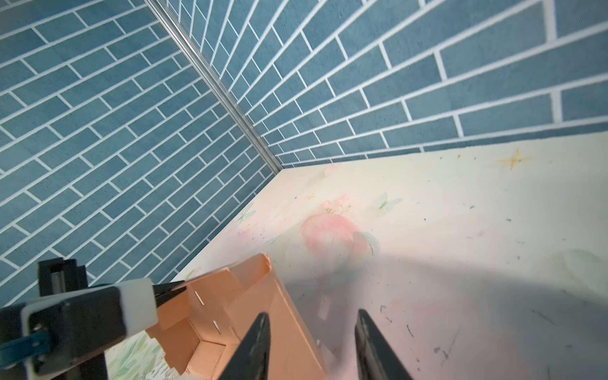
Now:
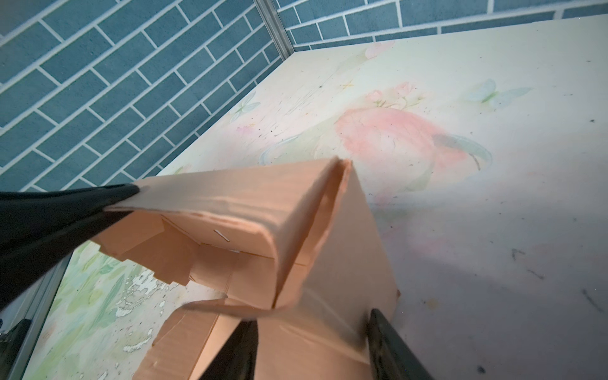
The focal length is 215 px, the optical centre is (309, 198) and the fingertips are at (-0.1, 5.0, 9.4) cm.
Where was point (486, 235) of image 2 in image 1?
[370, 298]
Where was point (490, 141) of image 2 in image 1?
[380, 235]
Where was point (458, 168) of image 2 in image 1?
[362, 255]
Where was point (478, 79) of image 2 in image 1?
[380, 192]
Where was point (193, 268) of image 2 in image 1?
[191, 360]
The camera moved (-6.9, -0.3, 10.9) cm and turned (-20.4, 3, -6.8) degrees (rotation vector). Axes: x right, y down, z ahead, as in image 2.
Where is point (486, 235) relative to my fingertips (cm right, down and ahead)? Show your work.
Match in image 1: (370, 298)
Lens distortion: small
With the camera's turn undone = (370, 298) rotated by (20.4, -3, 6.8) degrees = (346, 220)
Disparity in x = 346 − 486 = -140 px
Pixels from centre = 346 − 309 = 37 px
Depth = (focal length × move right − pixels from centre × move ahead) / disparity = (215 × (-6.9) − 37 × 10.9) / (-140) = (-1483.5 − 403.3) / (-140) = -1886.8 / (-140) = 13.5 cm
Right of the camera ≈ 11.2 cm
Down from the camera ≈ 2.1 cm
Offset = (right, down, depth) − fingertips = (11.2, 2.1, 13.5) − (-0.1, 5.0, 9.4) = (11.3, -2.9, 4.1) cm
Between the fingers? no
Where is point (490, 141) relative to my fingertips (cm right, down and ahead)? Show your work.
Match in image 1: (380, 235)
Lens distortion: small
With the camera's turn undone = (380, 235) rotated by (20.4, -3, 6.8) degrees = (367, 165)
Disparity in x = 367 − 490 = -123 px
Pixels from centre = 367 − 309 = 58 px
Depth = (focal length × move right − pixels from centre × move ahead) / disparity = (215 × (-6.9) − 58 × 10.9) / (-123) = (-1483.5 − 632.2) / (-123) = -2115.7 / (-123) = 17.2 cm
Right of the camera ≈ 14.6 cm
Down from the camera ≈ -4.4 cm
Offset = (right, down, depth) − fingertips = (14.6, -4.4, 17.2) − (-0.1, 5.0, 9.4) = (14.7, -9.4, 7.8) cm
Between the fingers? no
